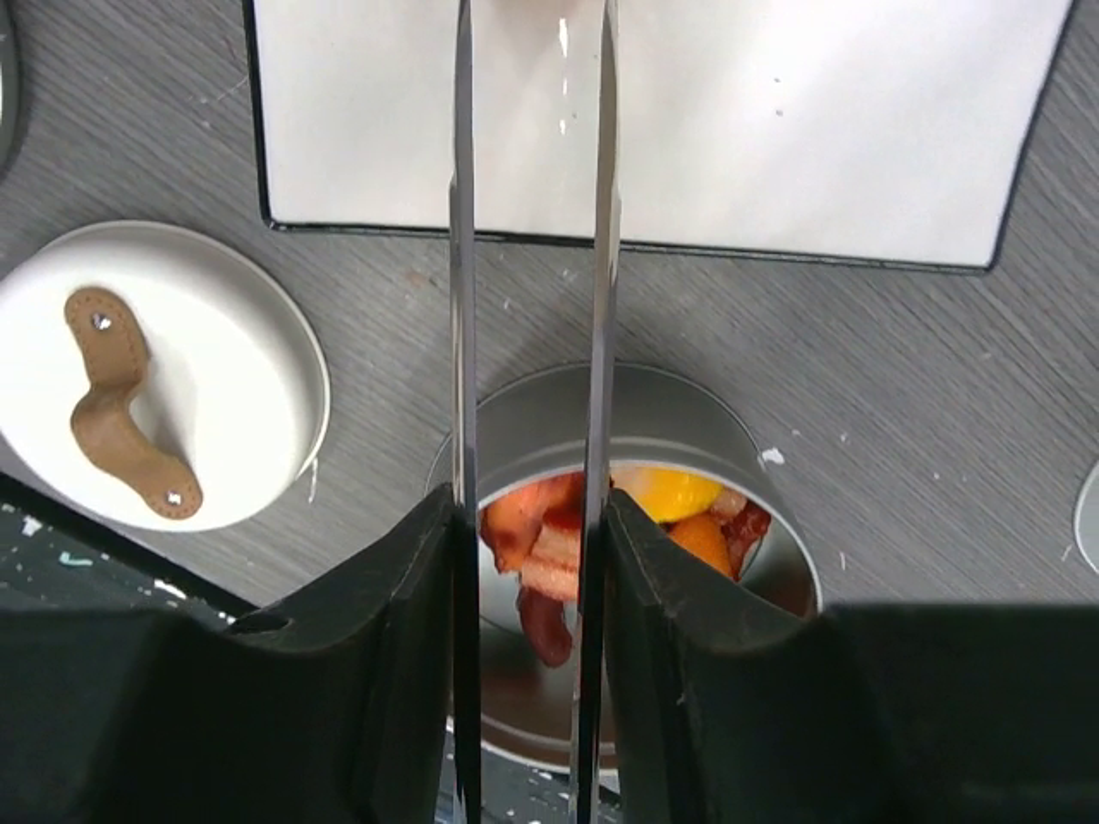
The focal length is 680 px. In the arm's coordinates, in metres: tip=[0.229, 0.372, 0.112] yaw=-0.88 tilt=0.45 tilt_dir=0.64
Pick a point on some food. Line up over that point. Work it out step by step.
Food: at (533, 527)
Spot straight below the gripper: (528, 357)
Gap right in the image ≈ 0.001 m
Gap up in the image ≈ -0.052 m
Image right, in the arm's axes = (cos(yaw), sin(yaw)) = (cos(-0.88), sin(-0.88)) = (0.637, -0.771)
Image up, in the arm's axes = (-sin(yaw), cos(yaw)) = (0.771, 0.637)
Move = gap right · image right + gap up · image up = 0.001 · (0.637, -0.771) + (-0.052) · (0.771, 0.637) = (-0.039, -0.034) m
Goal = tip + move = (0.229, 0.372) + (-0.039, -0.034) = (0.190, 0.338) m
Length of the move = √((-0.039)² + (-0.034)²) = 0.052 m
Lined up before moving (within 0.02 m)? 0.052 ≥ 0.02, so no
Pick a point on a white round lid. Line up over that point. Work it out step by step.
White round lid: at (234, 395)
Spot straight below the gripper: (528, 357)
Gap right in the image ≈ -0.095 m
Gap up in the image ≈ -0.003 m
Image right, in the arm's axes = (cos(yaw), sin(yaw)) = (cos(-0.88), sin(-0.88)) = (0.637, -0.771)
Image up, in the arm's axes = (-sin(yaw), cos(yaw)) = (0.771, 0.637)
Move = gap right · image right + gap up · image up = -0.095 · (0.637, -0.771) + (-0.003) · (0.771, 0.637) = (-0.063, 0.071) m
Goal = tip + move = (0.229, 0.372) + (-0.063, 0.071) = (0.166, 0.443) m
Length of the move = √((-0.063)² + 0.071²) = 0.095 m
Lined up before moving (within 0.02 m)? 0.095 ≥ 0.02, so no
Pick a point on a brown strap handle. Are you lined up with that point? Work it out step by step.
Brown strap handle: at (105, 327)
Spot straight below the gripper: (528, 357)
Gap right in the image ≈ -0.128 m
Gap up in the image ≈ 0.021 m
Image right, in the arm's axes = (cos(yaw), sin(yaw)) = (cos(-0.88), sin(-0.88)) = (0.637, -0.771)
Image up, in the arm's axes = (-sin(yaw), cos(yaw)) = (0.771, 0.637)
Move = gap right · image right + gap up · image up = -0.128 · (0.637, -0.771) + 0.021 · (0.771, 0.637) = (-0.065, 0.112) m
Goal = tip + move = (0.229, 0.372) + (-0.065, 0.112) = (0.164, 0.484) m
Length of the move = √((-0.065)² + 0.112²) = 0.129 m
Lined up (within 0.02 m)? 0.129 ≥ 0.02, so no
